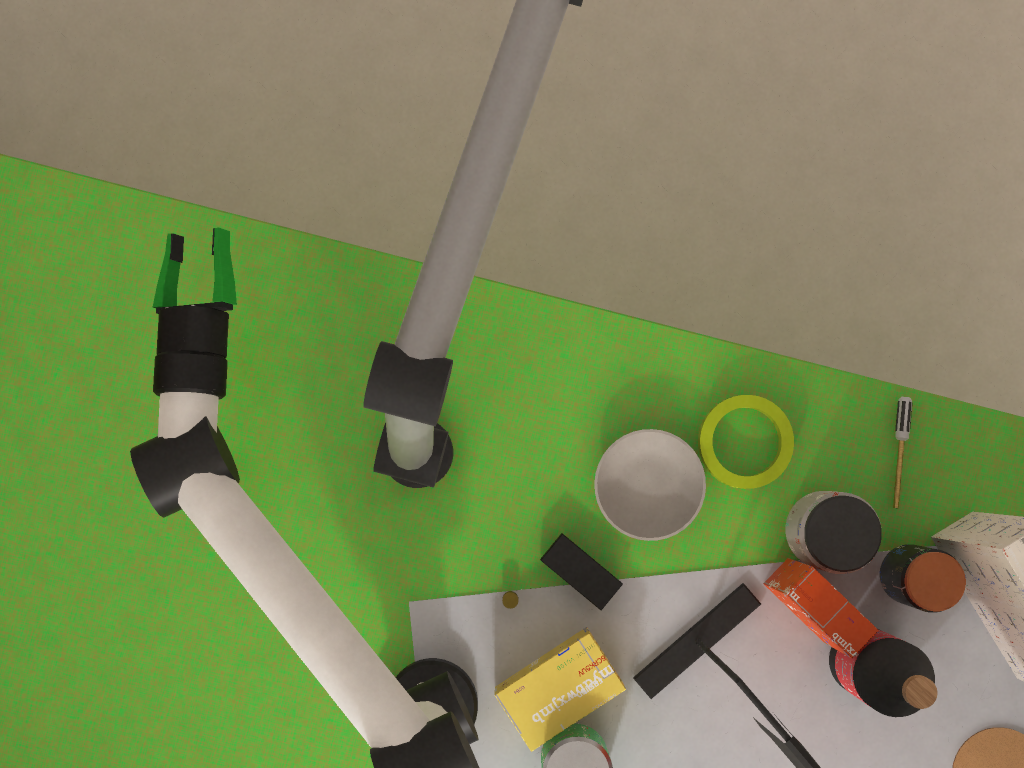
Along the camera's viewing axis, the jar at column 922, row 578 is 1.96 metres out.
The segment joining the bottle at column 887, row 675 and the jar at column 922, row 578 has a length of 0.14 metres.
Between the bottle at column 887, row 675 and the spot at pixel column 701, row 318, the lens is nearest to the bottle at column 887, row 675.
